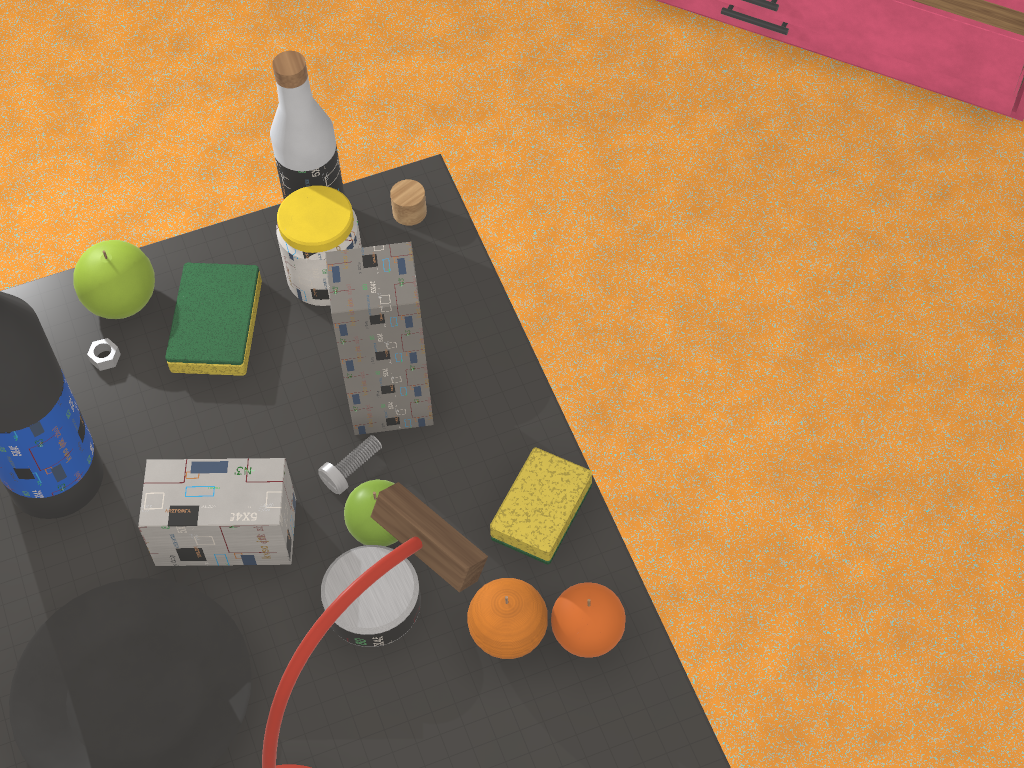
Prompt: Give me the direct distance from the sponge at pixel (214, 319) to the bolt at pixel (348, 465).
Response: My estimate is 0.7 ft.

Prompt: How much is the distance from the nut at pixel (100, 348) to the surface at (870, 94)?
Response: Straight line: 4.9 ft.

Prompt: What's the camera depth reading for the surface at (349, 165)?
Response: Roughly 8.7 ft from the viewpoint.

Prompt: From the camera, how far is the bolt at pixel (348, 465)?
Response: It's about 5.1 ft away.

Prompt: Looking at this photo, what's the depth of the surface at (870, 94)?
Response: Somewhere near 8.9 ft.

